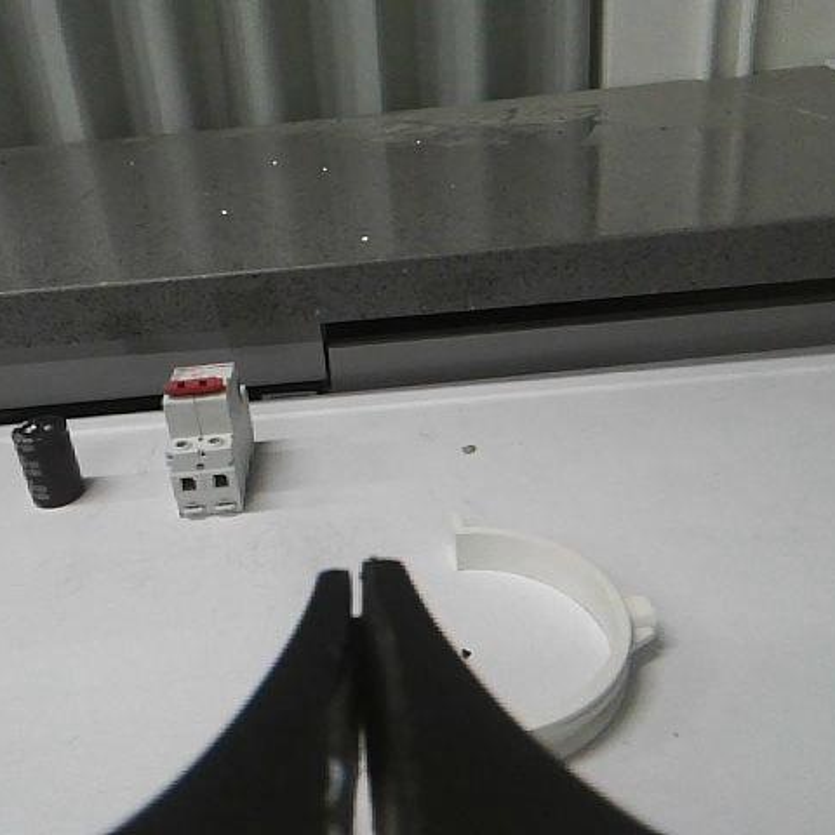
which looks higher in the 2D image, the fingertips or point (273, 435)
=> In the 2D image, point (273, 435) appears higher than the fingertips.
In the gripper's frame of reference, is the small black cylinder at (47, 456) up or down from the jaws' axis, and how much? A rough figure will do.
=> The gripper should go 0.13 m down.
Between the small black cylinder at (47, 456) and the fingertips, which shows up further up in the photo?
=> In the photo, the small black cylinder at (47, 456) appears further up.
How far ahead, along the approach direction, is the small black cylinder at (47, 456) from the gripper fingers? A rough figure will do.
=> Approx. 0.34 m.
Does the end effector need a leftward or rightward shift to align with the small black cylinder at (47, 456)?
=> It's left for the small black cylinder at (47, 456).
